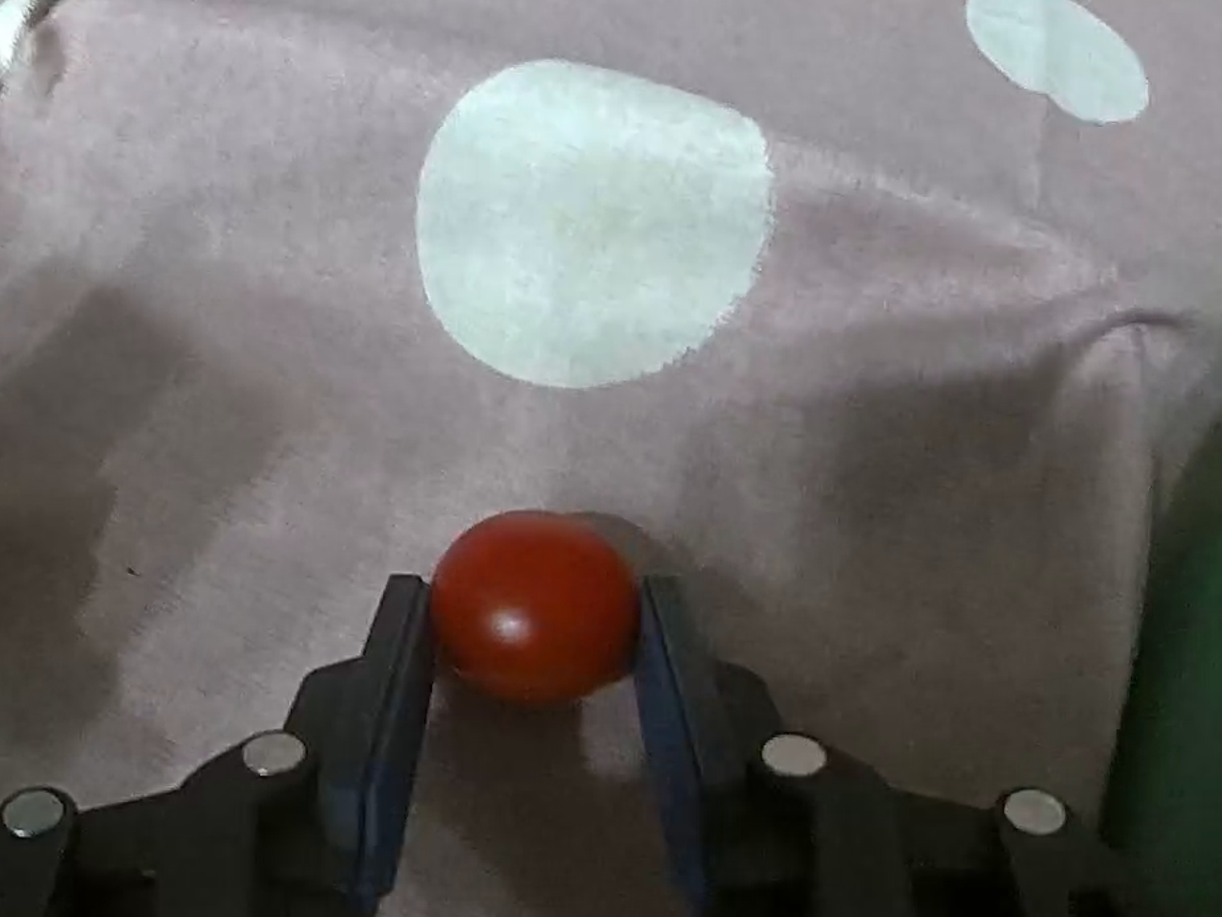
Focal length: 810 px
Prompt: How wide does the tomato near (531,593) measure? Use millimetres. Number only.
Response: 29

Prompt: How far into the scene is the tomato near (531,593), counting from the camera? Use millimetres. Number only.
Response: 106

